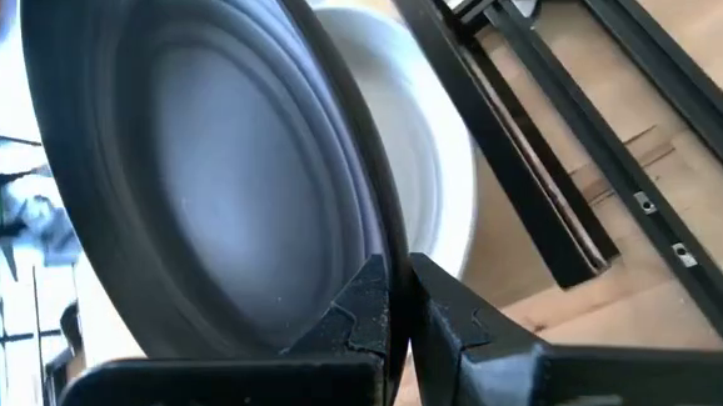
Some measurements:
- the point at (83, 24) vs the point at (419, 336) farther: The point at (83, 24)
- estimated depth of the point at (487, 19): 33 cm
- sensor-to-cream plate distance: 19 cm
